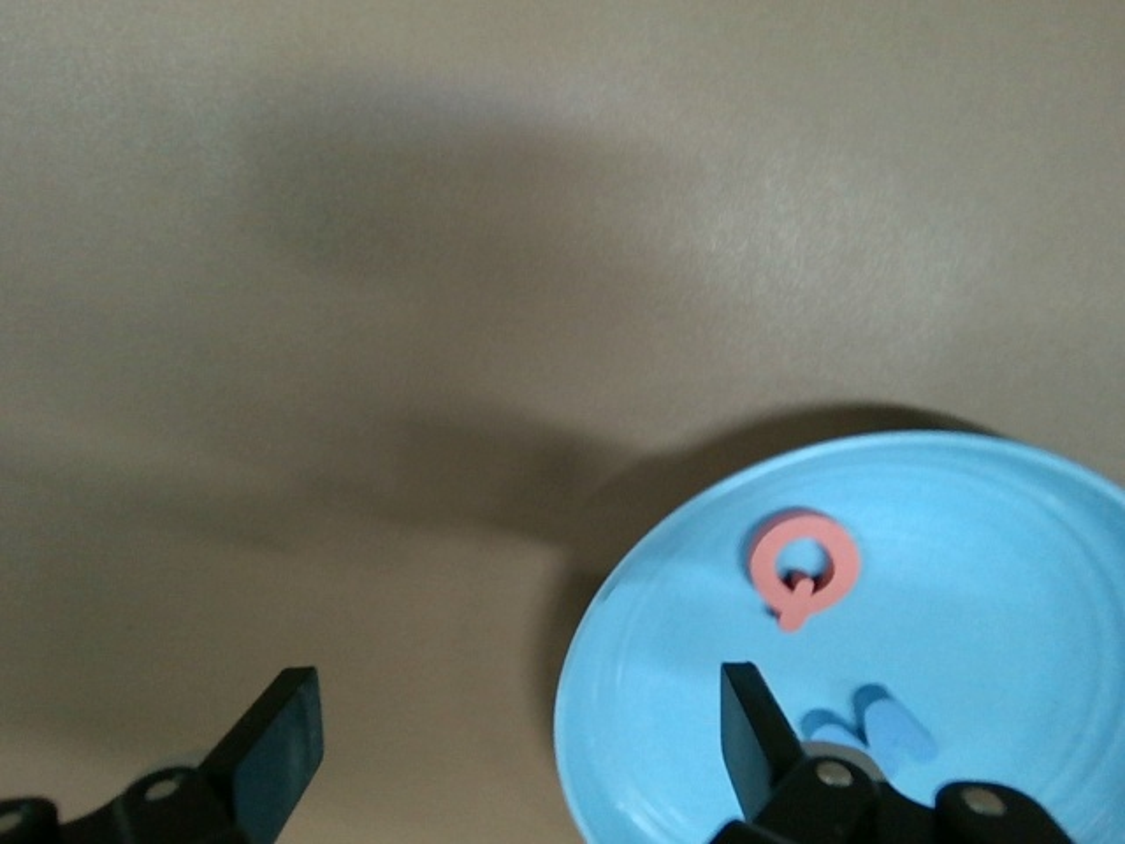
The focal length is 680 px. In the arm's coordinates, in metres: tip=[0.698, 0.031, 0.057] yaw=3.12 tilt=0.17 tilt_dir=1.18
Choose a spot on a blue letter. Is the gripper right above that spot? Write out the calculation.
Blue letter: at (899, 730)
Going straight down, the gripper lands at: (542, 561)
Gap right in the picture ≈ 0.116 m
Gap up in the picture ≈ -0.056 m
Picture right, in the arm's axes = (cos(yaw), sin(yaw)) = (cos(3.12), sin(3.12)) = (-1.000, 0.022)
Picture up, in the arm's axes = (-sin(yaw), cos(yaw)) = (-0.022, -1.000)
Move = gap right × picture right + gap up × picture up = 0.116 × (-1.000, 0.022) + (-0.056) × (-0.022, -1.000) = (-0.115, 0.059) m
Goal = tip + move = (0.698, 0.031) + (-0.115, 0.059) = (0.583, 0.090) m
Length of the move = √((-0.115)² + 0.059²) = 0.129 m
Lined up (within 0.02 m)? 0.129 ≥ 0.02, so no
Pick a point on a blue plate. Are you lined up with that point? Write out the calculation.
Blue plate: at (985, 526)
Going straight down, the gripper lands at: (542, 561)
Gap right in the picture ≈ 0.135 m
Gap up in the picture ≈ 0.016 m
Picture right, in the arm's axes = (cos(yaw), sin(yaw)) = (cos(3.12), sin(3.12)) = (-1.000, 0.022)
Picture up, in the arm's axes = (-sin(yaw), cos(yaw)) = (-0.022, -1.000)
Move = gap right × picture right + gap up × picture up = 0.135 × (-1.000, 0.022) + 0.016 × (-0.022, -1.000) = (-0.135, -0.013) m
Goal = tip + move = (0.698, 0.031) + (-0.135, -0.013) = (0.563, 0.018) m
Length of the move = √((-0.135)² + (-0.013)²) = 0.136 m
Lined up (within 0.02 m)? 0.136 ≥ 0.02, so no
